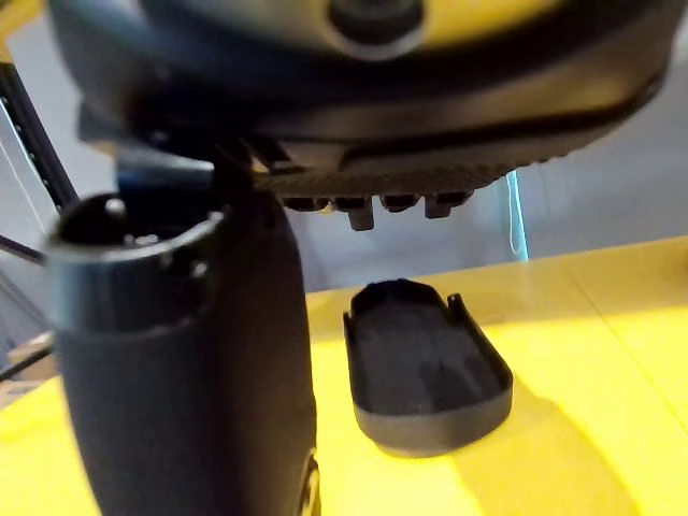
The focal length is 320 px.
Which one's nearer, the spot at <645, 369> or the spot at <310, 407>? spot at <310, 407>
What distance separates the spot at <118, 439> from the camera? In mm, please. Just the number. 48
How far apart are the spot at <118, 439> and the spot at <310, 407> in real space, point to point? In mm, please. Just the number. 45
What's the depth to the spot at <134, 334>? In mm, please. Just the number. 45
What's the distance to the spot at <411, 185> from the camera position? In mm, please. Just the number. 70
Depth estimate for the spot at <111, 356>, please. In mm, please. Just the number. 45
